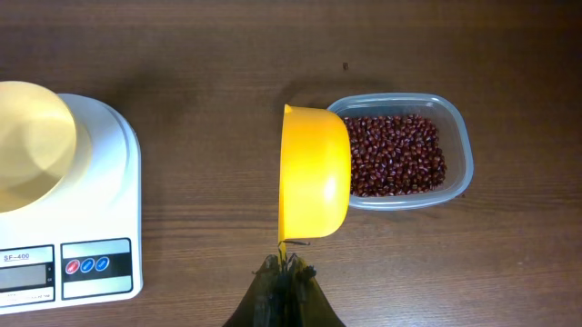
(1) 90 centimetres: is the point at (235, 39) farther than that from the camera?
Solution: No
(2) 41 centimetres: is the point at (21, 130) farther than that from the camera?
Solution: No
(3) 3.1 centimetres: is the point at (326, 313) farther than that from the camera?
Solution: Yes
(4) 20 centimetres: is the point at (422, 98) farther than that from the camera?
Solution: Yes
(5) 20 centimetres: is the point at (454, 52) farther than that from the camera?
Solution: Yes
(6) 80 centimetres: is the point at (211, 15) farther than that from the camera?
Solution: No
